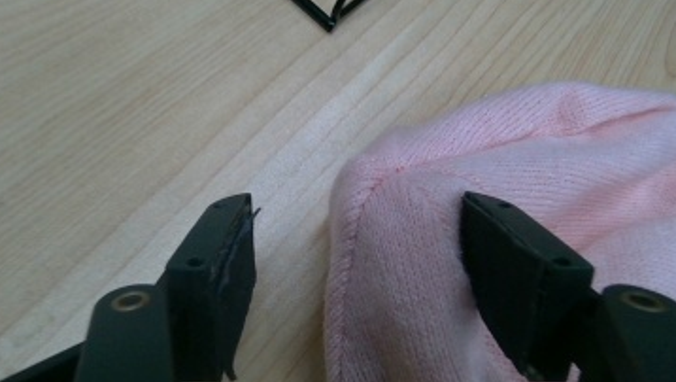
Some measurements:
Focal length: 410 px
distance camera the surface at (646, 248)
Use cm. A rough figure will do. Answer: 15 cm
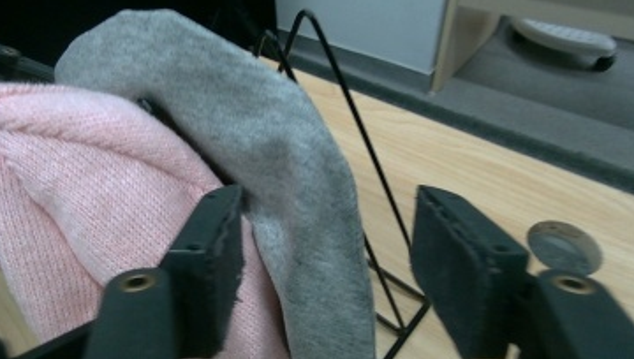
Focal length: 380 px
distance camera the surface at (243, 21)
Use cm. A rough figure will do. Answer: 148 cm
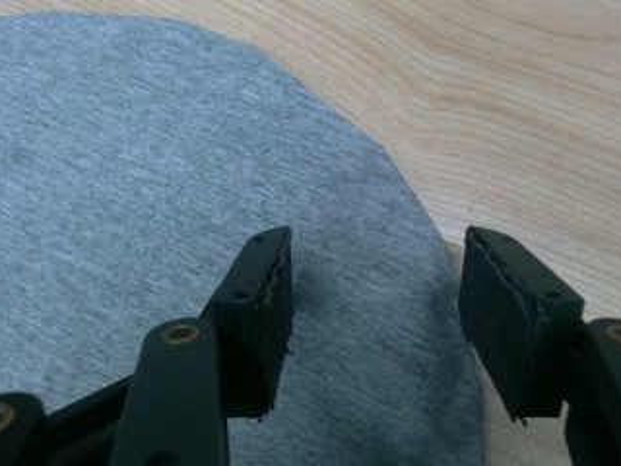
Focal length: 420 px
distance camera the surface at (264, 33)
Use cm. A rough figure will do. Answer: 13 cm
